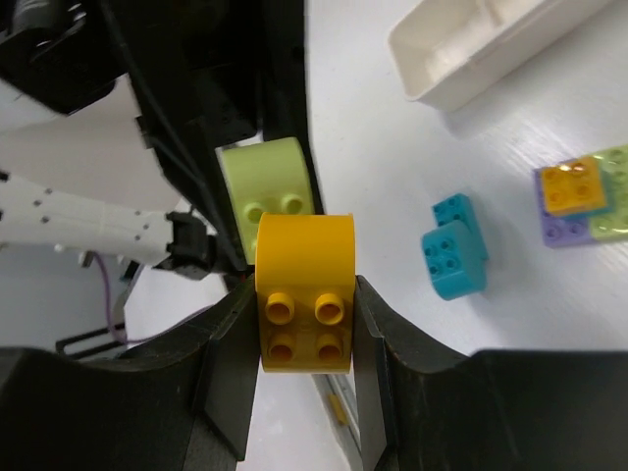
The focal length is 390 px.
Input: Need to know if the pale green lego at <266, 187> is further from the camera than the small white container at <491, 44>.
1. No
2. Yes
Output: 1. No
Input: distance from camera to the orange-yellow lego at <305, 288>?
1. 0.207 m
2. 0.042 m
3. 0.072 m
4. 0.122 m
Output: 4. 0.122 m
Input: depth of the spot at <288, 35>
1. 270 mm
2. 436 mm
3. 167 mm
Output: 3. 167 mm
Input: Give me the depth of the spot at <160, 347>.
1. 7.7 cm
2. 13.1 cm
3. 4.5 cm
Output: 1. 7.7 cm
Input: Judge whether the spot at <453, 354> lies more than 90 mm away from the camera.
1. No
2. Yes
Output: 1. No
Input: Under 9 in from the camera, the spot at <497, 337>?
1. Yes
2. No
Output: 2. No
